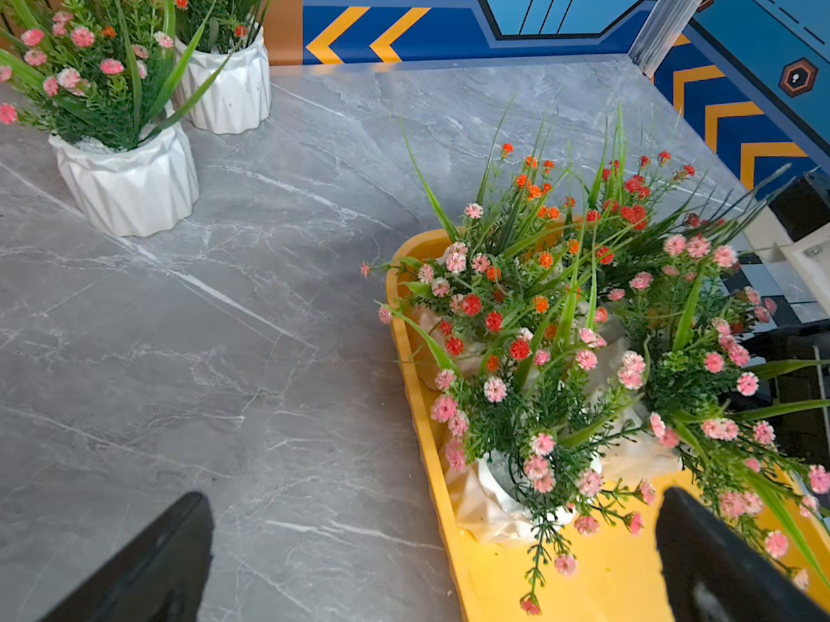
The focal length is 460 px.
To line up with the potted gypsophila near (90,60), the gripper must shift left.
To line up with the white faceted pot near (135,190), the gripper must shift left.
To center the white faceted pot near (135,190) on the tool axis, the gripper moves 22.4 centimetres to the left and 2.6 centimetres down.
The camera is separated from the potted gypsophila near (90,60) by 26.7 centimetres.
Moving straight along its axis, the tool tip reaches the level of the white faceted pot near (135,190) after 26.2 centimetres.
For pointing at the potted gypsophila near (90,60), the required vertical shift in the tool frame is up.
